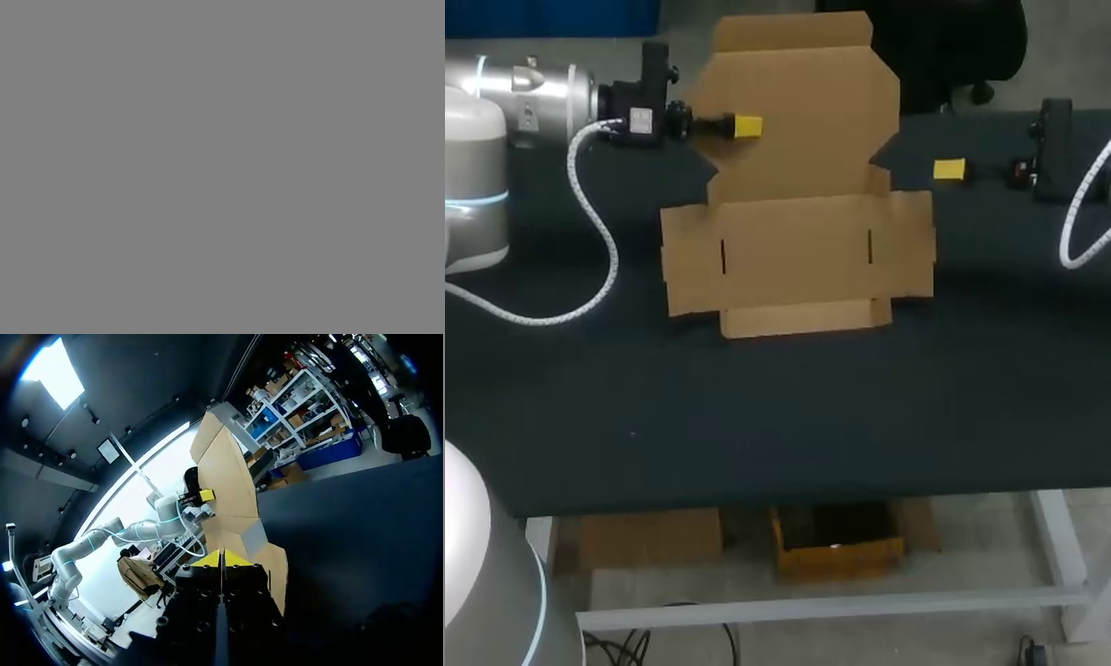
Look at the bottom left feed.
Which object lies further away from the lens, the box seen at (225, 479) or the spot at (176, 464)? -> The spot at (176, 464).
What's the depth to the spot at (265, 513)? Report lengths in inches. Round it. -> About 24 inches.
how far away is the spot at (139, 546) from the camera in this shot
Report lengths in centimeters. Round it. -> About 293 centimeters.
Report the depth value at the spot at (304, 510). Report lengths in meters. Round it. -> About 0.40 meters.
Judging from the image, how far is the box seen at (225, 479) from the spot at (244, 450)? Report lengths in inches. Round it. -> About 142 inches.
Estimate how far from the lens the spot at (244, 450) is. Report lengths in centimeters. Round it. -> About 358 centimeters.
